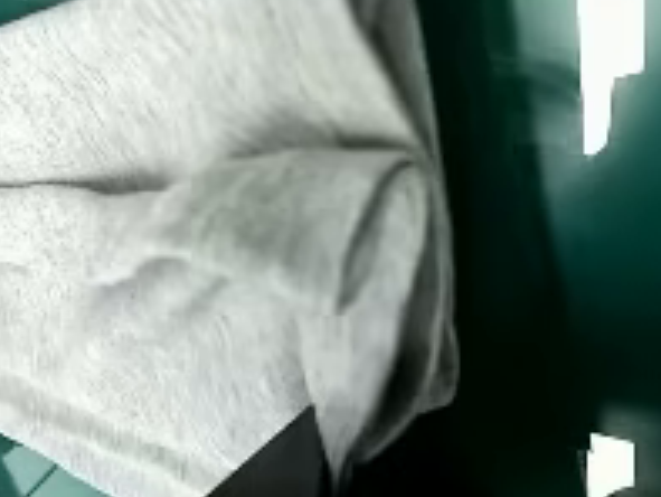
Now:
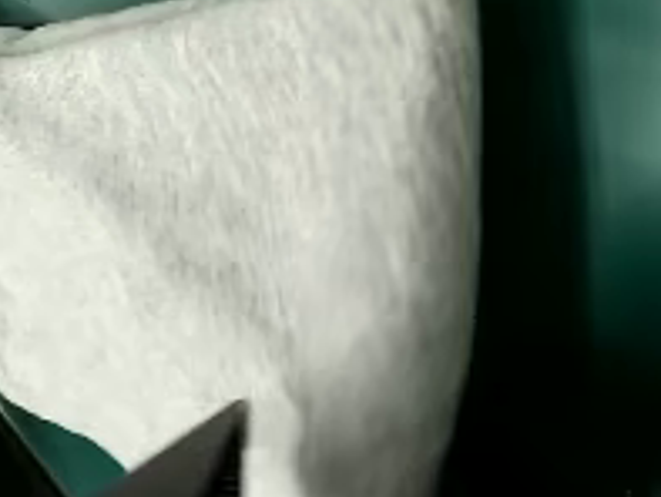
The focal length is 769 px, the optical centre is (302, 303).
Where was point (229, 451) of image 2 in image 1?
on the gripper
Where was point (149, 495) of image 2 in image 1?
on the gripper
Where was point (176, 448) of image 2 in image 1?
on the gripper
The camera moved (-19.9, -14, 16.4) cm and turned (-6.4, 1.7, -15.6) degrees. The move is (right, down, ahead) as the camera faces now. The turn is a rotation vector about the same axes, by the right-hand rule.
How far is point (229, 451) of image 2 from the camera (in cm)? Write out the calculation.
In image 1: it moves with the camera, so can't triangulate
Depth ≈ 14.3 cm
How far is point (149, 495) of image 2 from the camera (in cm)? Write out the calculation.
In image 1: it moves with the camera, so can't triangulate
Depth ≈ 11.7 cm
